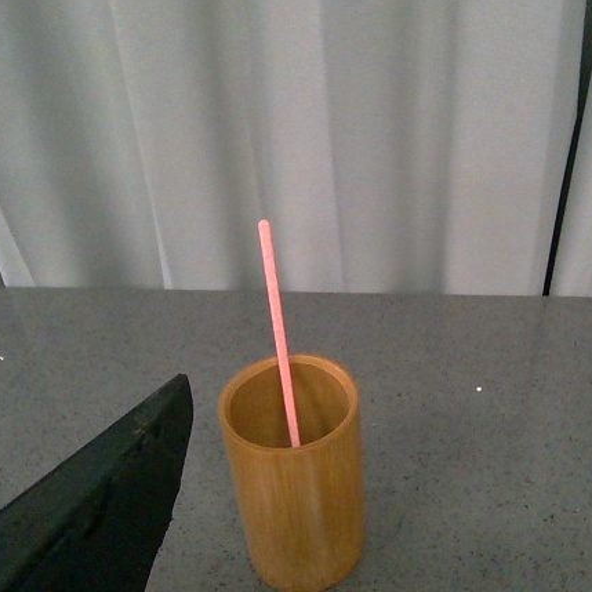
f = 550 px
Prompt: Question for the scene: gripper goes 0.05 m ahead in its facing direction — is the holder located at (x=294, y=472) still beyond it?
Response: yep

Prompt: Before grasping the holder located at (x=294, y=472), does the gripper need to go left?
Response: yep

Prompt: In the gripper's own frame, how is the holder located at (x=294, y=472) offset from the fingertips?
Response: 0.044 m left / 0.171 m down / 0.122 m forward

